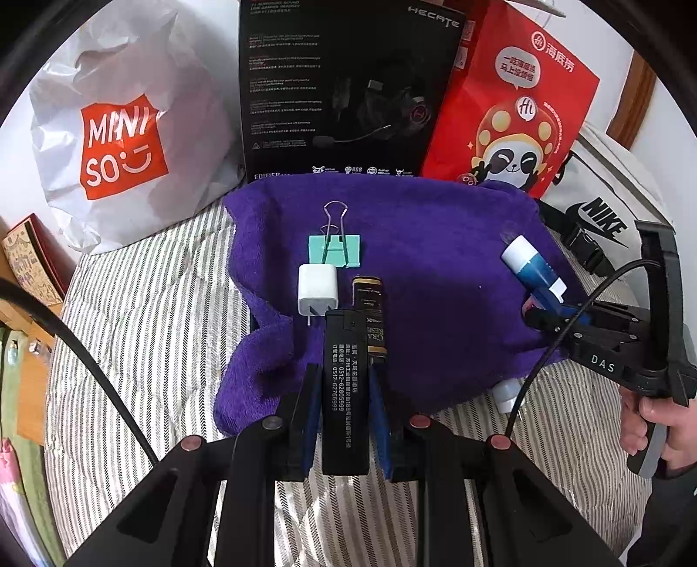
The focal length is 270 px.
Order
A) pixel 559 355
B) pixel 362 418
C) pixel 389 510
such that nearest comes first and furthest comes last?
pixel 362 418, pixel 389 510, pixel 559 355

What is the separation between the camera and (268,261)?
0.183 meters

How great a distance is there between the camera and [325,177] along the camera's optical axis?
0.772 ft

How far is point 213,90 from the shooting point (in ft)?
0.504

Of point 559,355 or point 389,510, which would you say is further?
point 559,355

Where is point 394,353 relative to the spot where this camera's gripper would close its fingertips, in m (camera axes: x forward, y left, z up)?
(0.053, -0.036, -0.001)

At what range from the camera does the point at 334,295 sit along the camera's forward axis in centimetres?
17.6

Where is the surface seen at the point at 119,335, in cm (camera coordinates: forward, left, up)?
(16.6, 19.0, -2.8)

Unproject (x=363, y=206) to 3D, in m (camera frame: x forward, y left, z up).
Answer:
(0.253, -0.020, 0.096)

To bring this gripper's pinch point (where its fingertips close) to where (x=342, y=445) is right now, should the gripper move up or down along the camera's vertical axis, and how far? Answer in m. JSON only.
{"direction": "down", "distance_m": 0.025}

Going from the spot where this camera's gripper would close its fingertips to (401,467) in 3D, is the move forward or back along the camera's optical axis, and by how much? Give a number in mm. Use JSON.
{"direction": "back", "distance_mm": 65}

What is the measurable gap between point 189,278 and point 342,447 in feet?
0.616

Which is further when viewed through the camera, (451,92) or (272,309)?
(451,92)

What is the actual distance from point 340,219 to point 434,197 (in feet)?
0.361

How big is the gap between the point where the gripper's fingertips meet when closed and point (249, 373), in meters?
0.049

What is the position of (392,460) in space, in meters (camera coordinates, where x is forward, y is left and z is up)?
(0.067, -0.014, -0.046)

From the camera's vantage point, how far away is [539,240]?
0.853 feet

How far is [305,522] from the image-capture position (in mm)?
122

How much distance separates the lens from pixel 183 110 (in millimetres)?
133

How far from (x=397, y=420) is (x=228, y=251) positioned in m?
0.207

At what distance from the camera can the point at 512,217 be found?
0.280 m

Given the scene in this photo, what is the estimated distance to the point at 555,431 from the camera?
0.161 m

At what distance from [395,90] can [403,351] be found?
24.5cm

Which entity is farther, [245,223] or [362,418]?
[245,223]

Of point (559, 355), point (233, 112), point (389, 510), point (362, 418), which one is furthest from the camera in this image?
point (233, 112)

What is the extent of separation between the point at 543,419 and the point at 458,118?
1.008 feet

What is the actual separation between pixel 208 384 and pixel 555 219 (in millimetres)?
494
